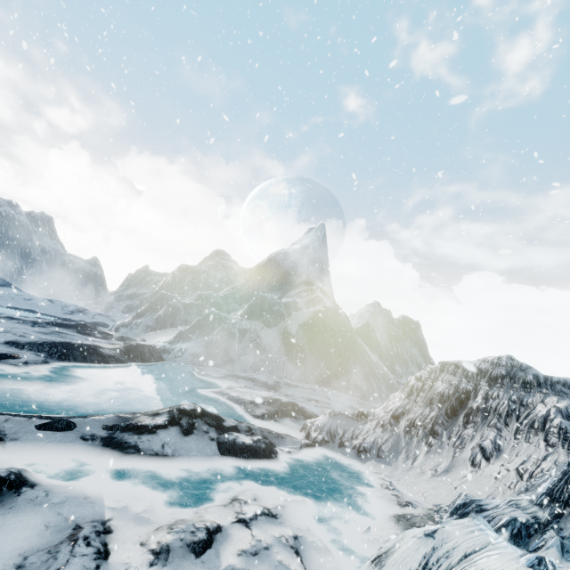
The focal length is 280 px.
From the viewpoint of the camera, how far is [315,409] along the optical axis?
741 inches

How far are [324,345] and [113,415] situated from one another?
28254mm

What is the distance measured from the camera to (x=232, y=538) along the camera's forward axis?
4918mm

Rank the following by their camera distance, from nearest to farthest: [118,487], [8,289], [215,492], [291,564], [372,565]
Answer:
[291,564] → [372,565] → [118,487] → [215,492] → [8,289]

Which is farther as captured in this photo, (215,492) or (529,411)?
(529,411)

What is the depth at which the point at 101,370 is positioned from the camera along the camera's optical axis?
1711 centimetres

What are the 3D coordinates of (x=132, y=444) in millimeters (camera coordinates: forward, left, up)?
(7508, 4024, -4211)

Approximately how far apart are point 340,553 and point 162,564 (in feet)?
11.5

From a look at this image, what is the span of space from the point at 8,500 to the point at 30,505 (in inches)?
12.8

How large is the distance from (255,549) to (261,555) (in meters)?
0.14

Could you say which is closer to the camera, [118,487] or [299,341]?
[118,487]

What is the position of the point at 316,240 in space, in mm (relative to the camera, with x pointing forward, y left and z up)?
(65938, -7315, 10200)

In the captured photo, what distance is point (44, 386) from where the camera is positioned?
38.5ft

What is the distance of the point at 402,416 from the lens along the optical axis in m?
12.5

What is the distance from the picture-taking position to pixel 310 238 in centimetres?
6719

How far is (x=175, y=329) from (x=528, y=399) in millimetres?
37584

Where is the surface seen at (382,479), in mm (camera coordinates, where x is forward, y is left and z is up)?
(9500, -3251, -6487)

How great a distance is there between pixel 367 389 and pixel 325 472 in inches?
982

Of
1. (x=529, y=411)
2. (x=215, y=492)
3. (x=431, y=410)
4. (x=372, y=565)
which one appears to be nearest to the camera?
(x=372, y=565)

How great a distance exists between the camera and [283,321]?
1534 inches

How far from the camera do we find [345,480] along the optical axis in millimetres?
9227

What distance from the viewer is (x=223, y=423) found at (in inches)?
394

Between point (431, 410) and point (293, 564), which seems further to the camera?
point (431, 410)
